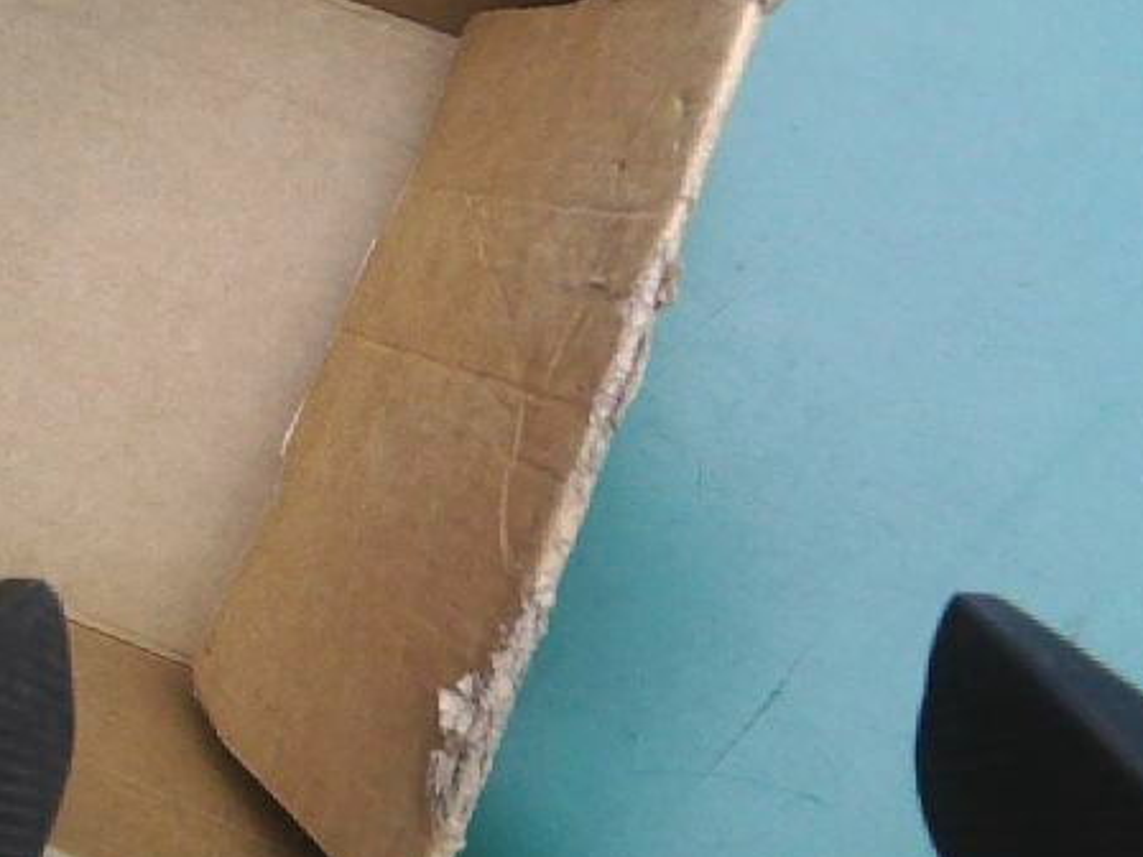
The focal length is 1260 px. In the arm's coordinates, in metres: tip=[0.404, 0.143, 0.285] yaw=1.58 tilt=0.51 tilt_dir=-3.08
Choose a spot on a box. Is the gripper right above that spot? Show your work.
Box: pixel (195, 261)
Going straight down, the gripper lands at: (501, 623)
Gap right in the image ≈ -0.079 m
Gap up in the image ≈ 0.080 m
Image right, in the arm's axes = (cos(yaw), sin(yaw)) = (cos(1.58), sin(1.58)) = (-0.009, 1.000)
Image up, in the arm's axes = (-sin(yaw), cos(yaw)) = (-1.000, -0.009)
Move = gap right × image right + gap up × image up = -0.079 × (-0.009, 1.000) + 0.080 × (-1.000, -0.009) = (-0.079, -0.080) m
Goal = tip + move = (0.404, 0.143) + (-0.079, -0.080) = (0.325, 0.063) m
Distance to move = √((-0.079)² + (-0.080)²) = 0.112 m
Lined up (within 0.02 m)? 0.112 ≥ 0.02, so no
